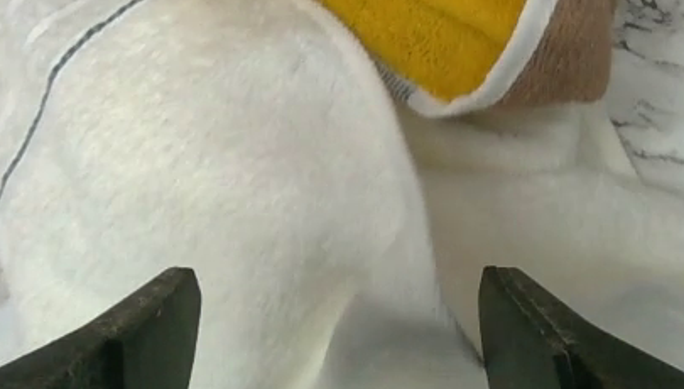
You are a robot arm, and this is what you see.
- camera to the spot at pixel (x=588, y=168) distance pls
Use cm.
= 20.7
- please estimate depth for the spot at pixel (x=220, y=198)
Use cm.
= 18.7
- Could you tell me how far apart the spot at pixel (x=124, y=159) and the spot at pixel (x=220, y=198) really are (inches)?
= 1.2
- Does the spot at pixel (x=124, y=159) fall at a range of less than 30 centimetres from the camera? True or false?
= true
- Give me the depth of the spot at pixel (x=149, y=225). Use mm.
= 199
